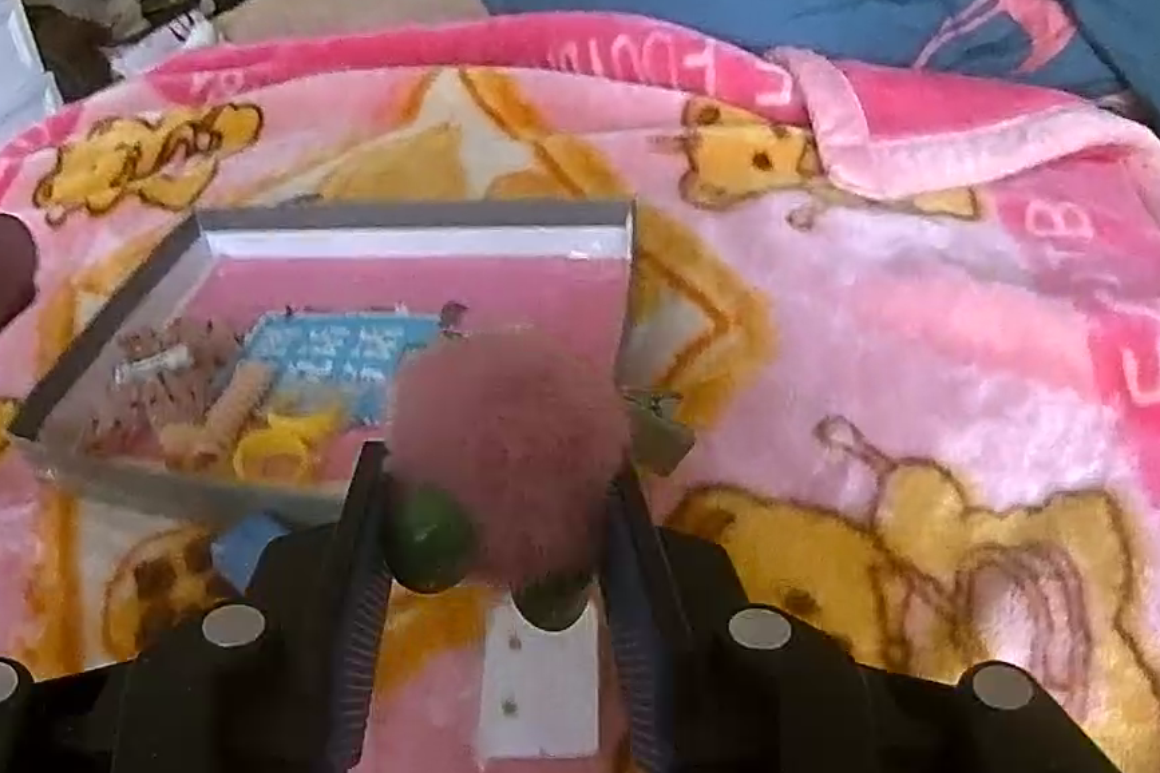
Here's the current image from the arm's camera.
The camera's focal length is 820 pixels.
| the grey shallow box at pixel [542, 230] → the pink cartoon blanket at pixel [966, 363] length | 10 inches |
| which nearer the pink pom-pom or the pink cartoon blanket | the pink pom-pom |
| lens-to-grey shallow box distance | 19 inches |
